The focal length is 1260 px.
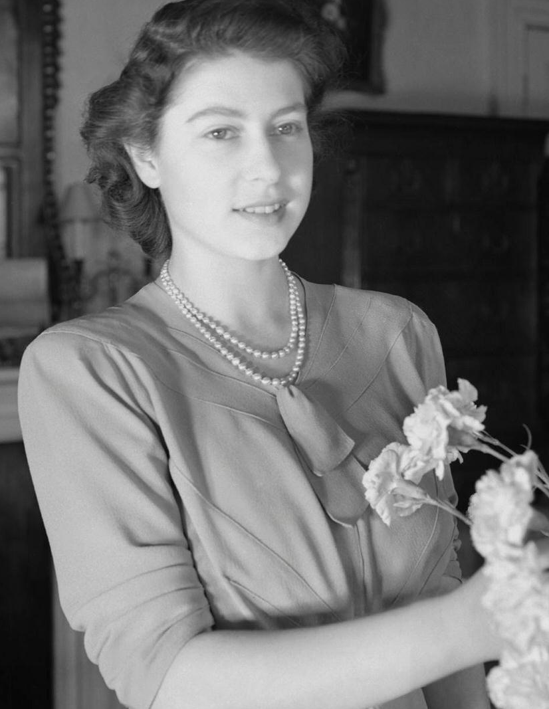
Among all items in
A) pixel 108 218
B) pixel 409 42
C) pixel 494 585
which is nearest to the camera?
pixel 494 585

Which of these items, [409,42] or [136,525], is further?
[409,42]

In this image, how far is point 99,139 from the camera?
1458 millimetres

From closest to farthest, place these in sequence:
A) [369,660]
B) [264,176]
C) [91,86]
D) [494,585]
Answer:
[494,585]
[369,660]
[264,176]
[91,86]

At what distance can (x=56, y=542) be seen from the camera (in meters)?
1.22

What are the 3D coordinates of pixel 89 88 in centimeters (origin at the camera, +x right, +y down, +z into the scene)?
(-63, -91, 437)

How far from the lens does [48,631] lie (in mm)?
4273

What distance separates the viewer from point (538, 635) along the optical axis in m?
0.80

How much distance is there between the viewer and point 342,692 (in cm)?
105

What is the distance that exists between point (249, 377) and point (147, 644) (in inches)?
14.4

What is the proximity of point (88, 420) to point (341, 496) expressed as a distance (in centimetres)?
28

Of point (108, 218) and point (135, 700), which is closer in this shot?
point (135, 700)

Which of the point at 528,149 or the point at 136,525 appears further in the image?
the point at 528,149

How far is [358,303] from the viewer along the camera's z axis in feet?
5.05

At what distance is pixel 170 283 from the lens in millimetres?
1429

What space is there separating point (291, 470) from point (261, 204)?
0.27 metres

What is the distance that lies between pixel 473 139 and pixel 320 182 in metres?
3.26

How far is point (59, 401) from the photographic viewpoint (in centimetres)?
124

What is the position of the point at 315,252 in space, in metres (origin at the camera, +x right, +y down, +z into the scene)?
(0.15, -0.37, 4.58)

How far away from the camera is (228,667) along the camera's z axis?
1.07 metres

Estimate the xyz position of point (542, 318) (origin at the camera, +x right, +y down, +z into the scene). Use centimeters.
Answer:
(110, -15, 521)

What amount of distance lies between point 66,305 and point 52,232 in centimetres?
25

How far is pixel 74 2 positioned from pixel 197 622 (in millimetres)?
3570
